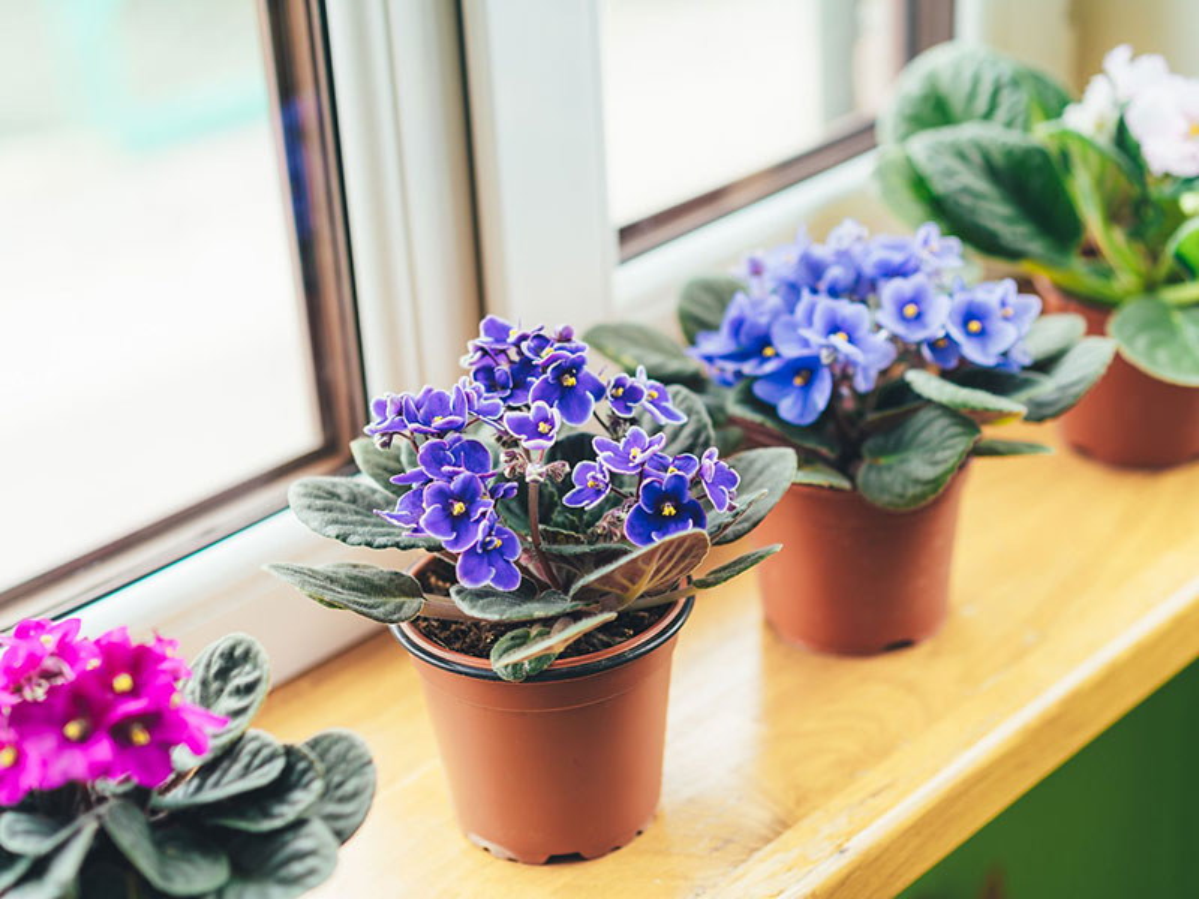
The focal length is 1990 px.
Can you tell me whether the dark green leaf at pixel [997, 191] or the flower cluster at pixel [522, 442] is closer to the camera? The flower cluster.
Where along the depth axis is the plant in pot at pixel [540, 573], counting from the camera? 75.7 centimetres.
distance camera the pot rim at pixel [559, 666] 75.2 centimetres.
Along the optical axis, what's the offset from the surface at [769, 730] to the surface at [1094, 480]? 20.3 centimetres.
Work out how far the plant in pot at pixel [540, 573] is from the dark green leaf at pixel [997, 191]. 39.2 centimetres.
How far is the pot rim at pixel [559, 666] away from the surface at [769, 730]? 18.3 centimetres.
Which is at less depth: the surface at [1004, 618] or the terracotta plastic pot at pixel [553, 742]? The terracotta plastic pot at pixel [553, 742].
Check whether the distance from the camera to the surface at [1139, 496] exceeds 240 centimetres. Reply YES or NO. NO.
